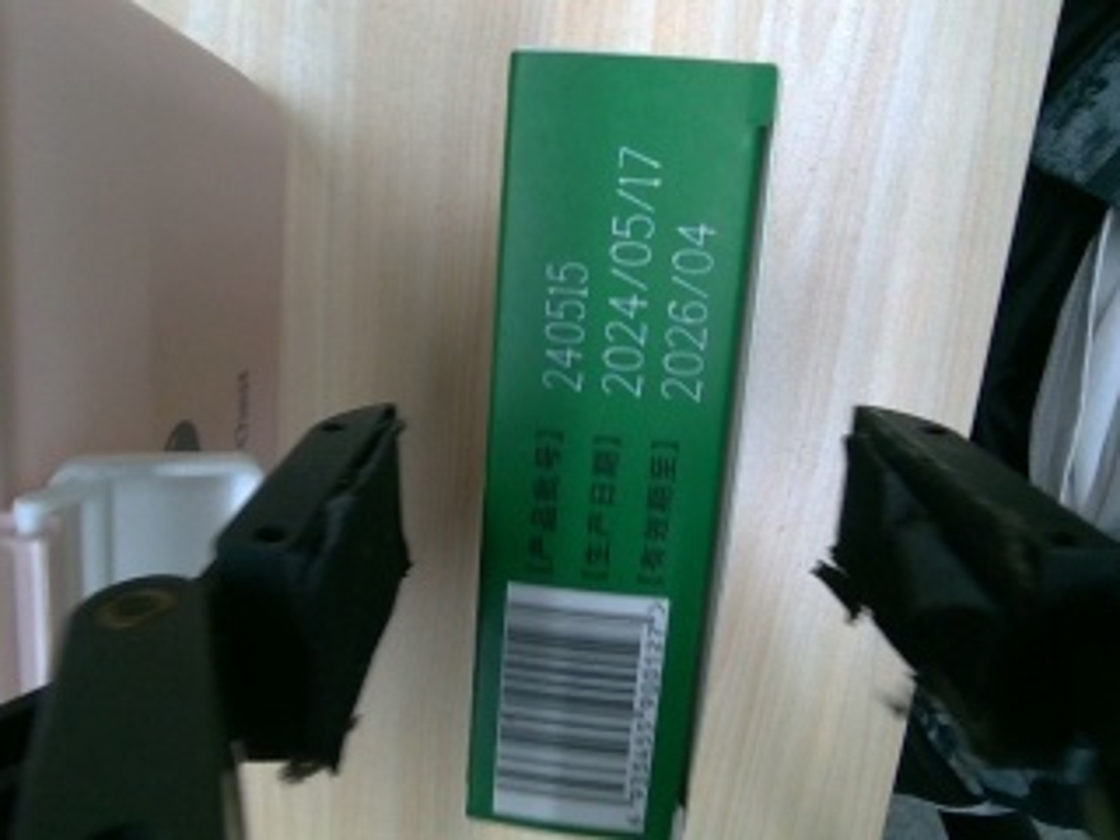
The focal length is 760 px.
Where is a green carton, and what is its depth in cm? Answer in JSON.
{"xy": [635, 131], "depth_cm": 8.5}
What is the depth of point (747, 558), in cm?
23.3
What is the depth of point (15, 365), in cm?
11.0
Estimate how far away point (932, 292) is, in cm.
21.4
